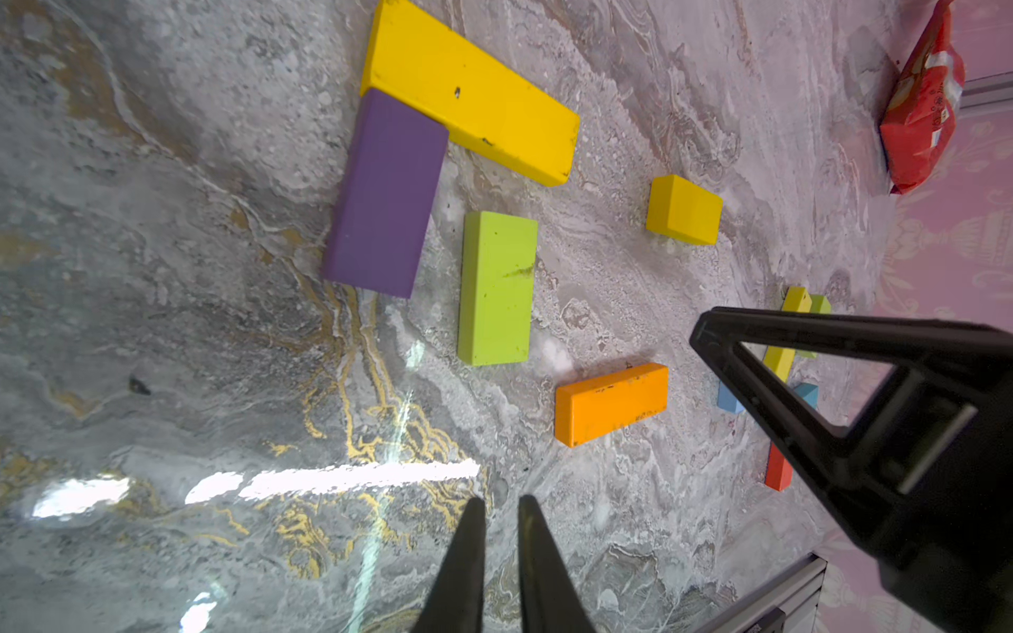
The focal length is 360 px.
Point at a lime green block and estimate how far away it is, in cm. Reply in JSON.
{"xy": [501, 238], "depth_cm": 14.8}
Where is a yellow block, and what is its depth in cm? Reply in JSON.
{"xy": [427, 67], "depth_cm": 12.2}
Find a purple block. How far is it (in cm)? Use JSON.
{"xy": [399, 141], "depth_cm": 12.0}
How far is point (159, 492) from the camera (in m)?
0.109
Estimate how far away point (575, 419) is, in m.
0.188
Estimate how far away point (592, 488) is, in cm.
22.6
